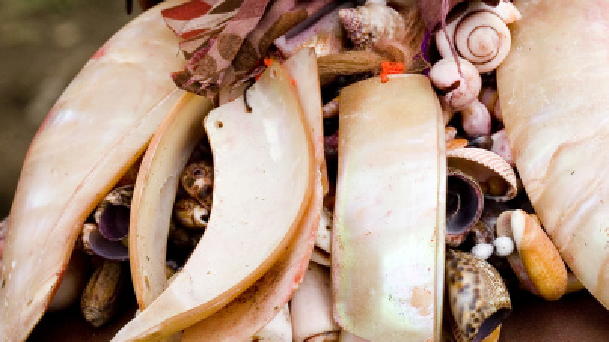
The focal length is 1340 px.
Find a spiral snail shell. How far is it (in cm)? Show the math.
Pixel: (477, 38)
Opposite edges: (436, 35), (510, 39)
Size in the image = √((510 - 436)² + (39 - 35)²) = 74 px
Real size ≈ 2.7 cm
Depth = focal length · real size / size in the image = 1340 · 2.7 / 74 = 48.9 cm
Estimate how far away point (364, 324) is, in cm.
44.4
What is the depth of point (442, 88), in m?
0.482
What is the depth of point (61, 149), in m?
0.488
